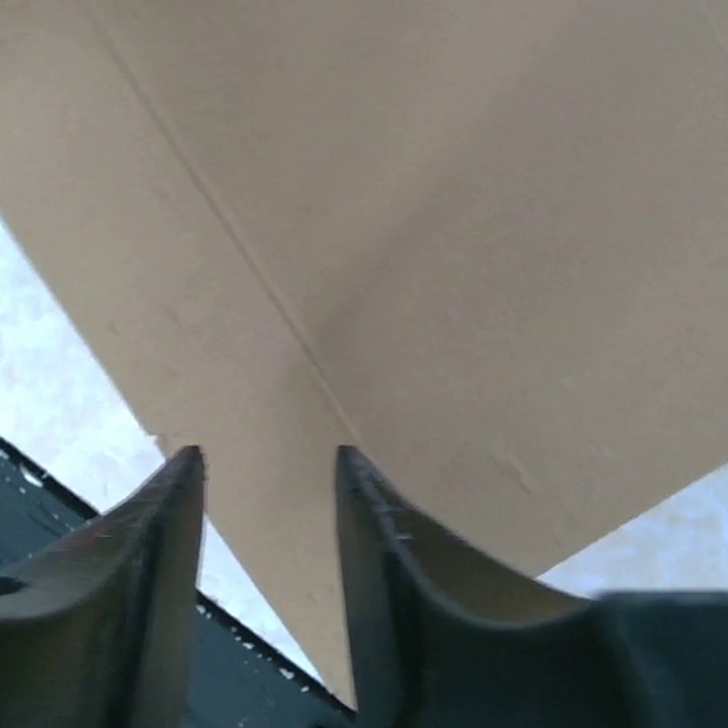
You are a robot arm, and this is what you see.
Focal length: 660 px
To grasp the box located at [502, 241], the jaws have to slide right.
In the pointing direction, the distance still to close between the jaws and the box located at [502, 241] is 3 inches.
